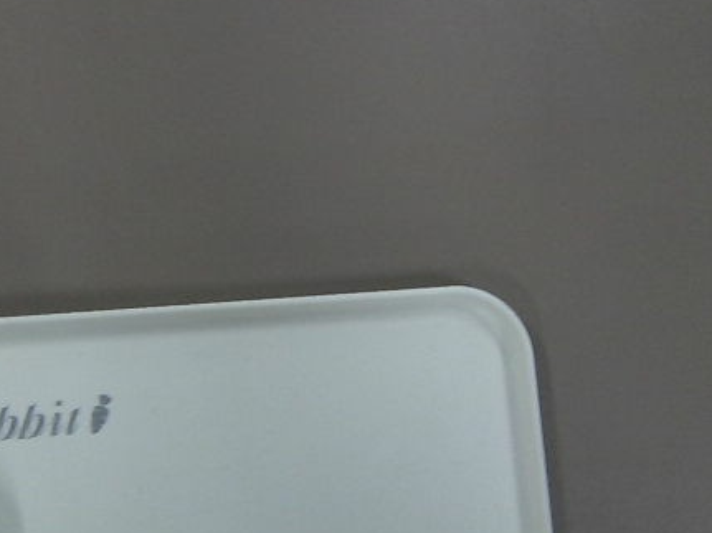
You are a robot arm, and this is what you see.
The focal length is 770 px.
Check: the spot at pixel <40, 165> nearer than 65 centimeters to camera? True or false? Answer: true
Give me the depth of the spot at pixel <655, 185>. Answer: about 37.2 centimeters
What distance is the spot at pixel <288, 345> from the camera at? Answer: about 34.4 centimeters
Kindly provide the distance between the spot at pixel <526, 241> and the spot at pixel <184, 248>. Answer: about 15.8 centimeters
